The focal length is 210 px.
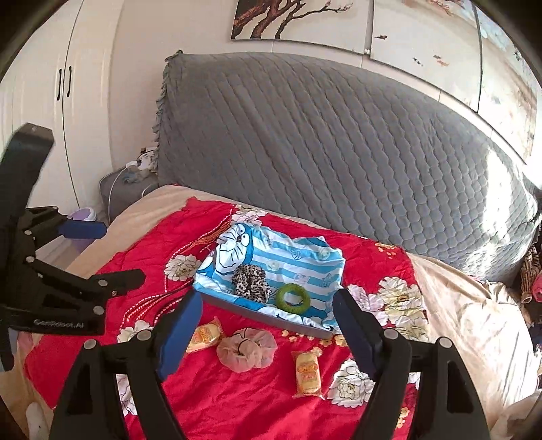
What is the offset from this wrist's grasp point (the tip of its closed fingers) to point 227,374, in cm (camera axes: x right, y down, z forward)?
(-7.2, 20.1, 16.7)

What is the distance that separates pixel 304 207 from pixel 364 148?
0.30m

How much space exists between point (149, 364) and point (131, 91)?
160.2 centimetres

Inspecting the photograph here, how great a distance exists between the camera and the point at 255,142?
67.3cm

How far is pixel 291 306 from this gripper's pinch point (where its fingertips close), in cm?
29.6

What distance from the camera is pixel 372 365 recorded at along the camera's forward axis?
65 mm

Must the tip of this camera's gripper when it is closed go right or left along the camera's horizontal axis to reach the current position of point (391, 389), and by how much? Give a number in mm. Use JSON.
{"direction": "right", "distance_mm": 40}

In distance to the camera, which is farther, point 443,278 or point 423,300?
point 443,278

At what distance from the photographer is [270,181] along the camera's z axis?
2.370 ft

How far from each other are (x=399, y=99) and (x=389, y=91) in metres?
0.04

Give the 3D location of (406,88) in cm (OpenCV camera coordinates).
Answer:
(52.4, -56.5, 50.7)

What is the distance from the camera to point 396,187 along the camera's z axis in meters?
0.61

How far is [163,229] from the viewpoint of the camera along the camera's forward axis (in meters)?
0.55

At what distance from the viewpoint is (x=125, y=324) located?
0.32 meters

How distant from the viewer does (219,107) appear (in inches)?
25.12

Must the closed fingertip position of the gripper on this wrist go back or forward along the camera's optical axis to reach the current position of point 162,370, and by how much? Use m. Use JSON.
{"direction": "back", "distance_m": 0.067}

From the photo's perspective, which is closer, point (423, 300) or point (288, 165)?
point (423, 300)

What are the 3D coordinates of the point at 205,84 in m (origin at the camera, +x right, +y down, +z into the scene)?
(-0.239, -0.578, 0.608)

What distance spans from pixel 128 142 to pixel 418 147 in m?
1.64

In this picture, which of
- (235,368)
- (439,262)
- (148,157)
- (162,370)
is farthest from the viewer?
(148,157)

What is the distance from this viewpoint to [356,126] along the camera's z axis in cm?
56.5

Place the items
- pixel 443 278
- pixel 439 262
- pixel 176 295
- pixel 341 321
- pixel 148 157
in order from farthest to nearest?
pixel 148 157 → pixel 439 262 → pixel 443 278 → pixel 176 295 → pixel 341 321

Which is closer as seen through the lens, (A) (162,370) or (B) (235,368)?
(A) (162,370)

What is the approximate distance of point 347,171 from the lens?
2.092 feet

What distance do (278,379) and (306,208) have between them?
1.854ft

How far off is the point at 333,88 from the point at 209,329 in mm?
755

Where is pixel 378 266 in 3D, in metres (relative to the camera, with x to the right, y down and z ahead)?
(0.312, 0.085, 0.531)
